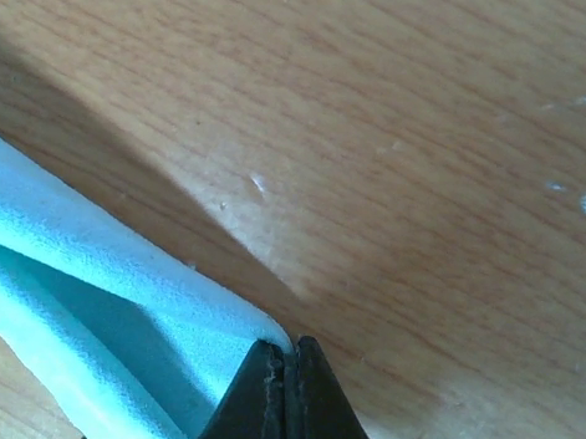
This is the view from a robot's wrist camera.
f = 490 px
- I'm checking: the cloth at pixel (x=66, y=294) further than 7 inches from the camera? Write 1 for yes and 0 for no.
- 0
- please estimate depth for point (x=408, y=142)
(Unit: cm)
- About 8.3 centimetres
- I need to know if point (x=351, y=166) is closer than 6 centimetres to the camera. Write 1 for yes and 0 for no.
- 0
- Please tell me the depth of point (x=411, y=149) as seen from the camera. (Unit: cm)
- About 8.4 centimetres
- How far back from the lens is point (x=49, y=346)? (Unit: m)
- About 0.102 metres
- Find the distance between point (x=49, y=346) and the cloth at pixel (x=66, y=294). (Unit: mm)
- About 12 millimetres
